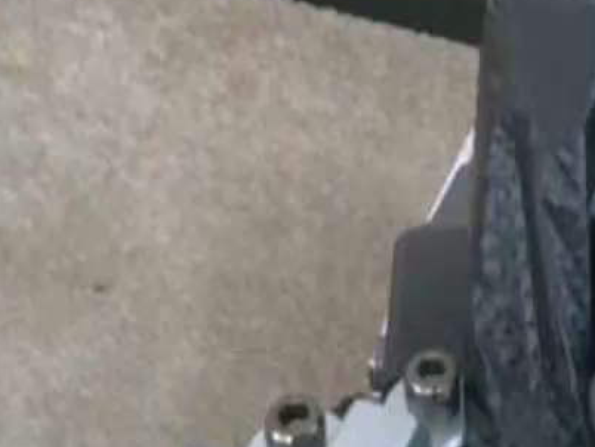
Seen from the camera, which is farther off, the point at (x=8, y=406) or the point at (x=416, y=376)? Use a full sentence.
Between the point at (x=8, y=406) and the point at (x=416, y=376), the one lying at greater depth is the point at (x=8, y=406).
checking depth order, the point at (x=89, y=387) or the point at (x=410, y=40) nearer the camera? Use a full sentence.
Between the point at (x=410, y=40) and the point at (x=89, y=387), the nearer to the camera turns out to be the point at (x=89, y=387).
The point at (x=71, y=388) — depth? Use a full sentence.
The point at (x=71, y=388) appears at a camera distance of 0.438 m.
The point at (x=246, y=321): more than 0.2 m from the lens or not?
yes
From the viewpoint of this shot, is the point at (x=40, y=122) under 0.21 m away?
no
